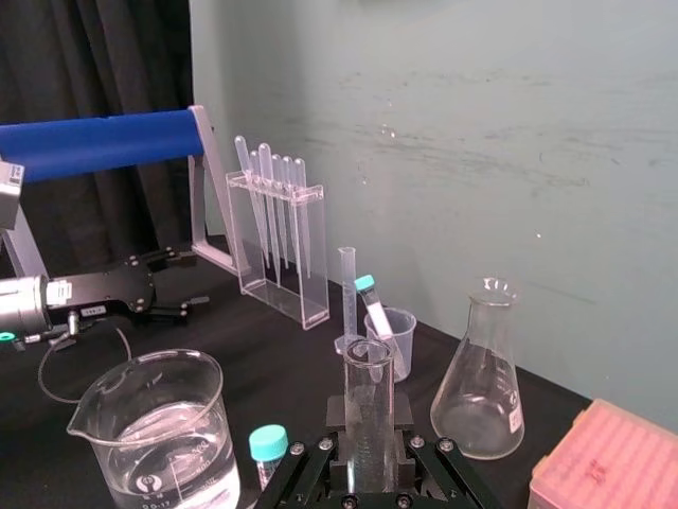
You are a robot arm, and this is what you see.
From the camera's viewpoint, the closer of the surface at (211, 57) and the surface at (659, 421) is the surface at (659, 421).
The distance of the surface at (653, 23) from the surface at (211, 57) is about 113 cm.
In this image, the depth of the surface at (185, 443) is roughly 27 cm.
